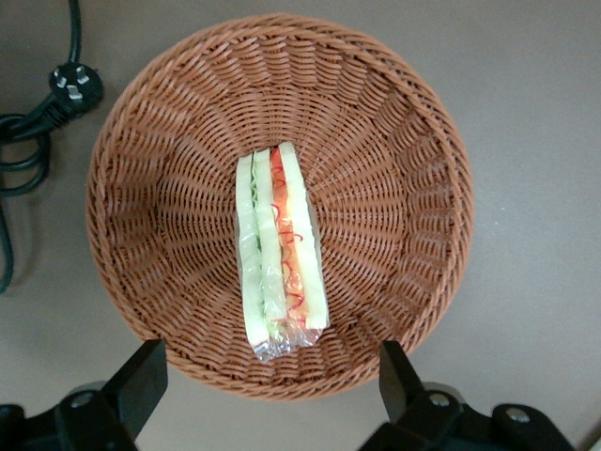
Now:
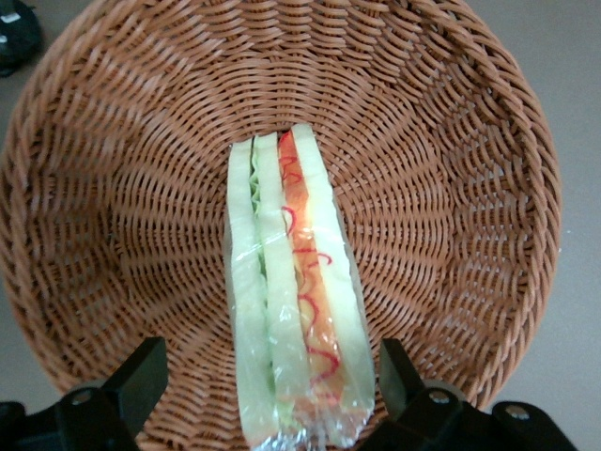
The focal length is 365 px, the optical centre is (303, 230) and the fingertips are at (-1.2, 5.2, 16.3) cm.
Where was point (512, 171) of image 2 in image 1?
[439, 169]
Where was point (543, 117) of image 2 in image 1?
[456, 131]
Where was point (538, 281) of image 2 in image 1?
[458, 247]
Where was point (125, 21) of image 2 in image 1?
[161, 82]
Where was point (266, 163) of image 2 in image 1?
[261, 173]
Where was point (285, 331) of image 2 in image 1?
[270, 282]
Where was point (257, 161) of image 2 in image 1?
[256, 171]
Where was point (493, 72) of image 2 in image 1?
[416, 101]
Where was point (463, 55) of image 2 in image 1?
[396, 90]
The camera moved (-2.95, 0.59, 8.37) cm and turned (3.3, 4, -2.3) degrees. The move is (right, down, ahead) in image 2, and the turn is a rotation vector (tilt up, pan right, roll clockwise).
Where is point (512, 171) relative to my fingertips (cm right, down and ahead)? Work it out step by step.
Match in image 1: (439, 169)
Lens distortion: small
With the camera's turn undone = (439, 169) rotated by (-3.3, -4, 2.3) degrees = (412, 196)
Shift in x = 412 - 512 = -100 px
Pixels from centre = 412 - 303 = 109 px
Depth = (focal length * move right - pixels from centre * move ahead) / shift = (365 * (-2.95) - 109 * 8.37) / (-100) = (-1076.75 - 912.33) / (-100) = -1989.08 / (-100) = 19.9 cm
Right of the camera = (x - centre x) * depth / focal length = (512 - 303) * 19.9 / 365 = 11.4 cm
Down from the camera = (y - centre y) * depth / focal length = (171 - 230) * 19.9 / 365 = -3.2 cm
From the fingertips = (right, down, depth) - fingertips = (11.4, -3.2, 19.9) - (-1.2, 5.2, 16.3) = (12.6, -8.4, 3.6) cm
Would closing now pinch that exact spot? no
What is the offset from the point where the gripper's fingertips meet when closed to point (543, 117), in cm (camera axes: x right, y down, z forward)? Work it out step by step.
Match in image 1: (456, 131)
Lens distortion: small
With the camera's turn undone = (456, 131) rotated by (-3.3, -4, 2.3) degrees = (428, 161)
Shift in x = 428 - 543 = -115 px
Pixels from centre = 428 - 303 = 125 px
Depth = (focal length * move right - pixels from centre * move ahead) / shift = (365 * (-2.95) - 125 * 8.37) / (-115) = (-1076.75 - 1046.25) / (-115) = -2123 / (-115) = 18.5 cm
Right of the camera ≈ 12.3 cm
Down from the camera ≈ -5.8 cm
From the fingertips = (right, down, depth) - fingertips = (12.3, -5.8, 18.5) - (-1.2, 5.2, 16.3) = (13.5, -11.0, 2.2) cm
Would closing now pinch that exact spot? no
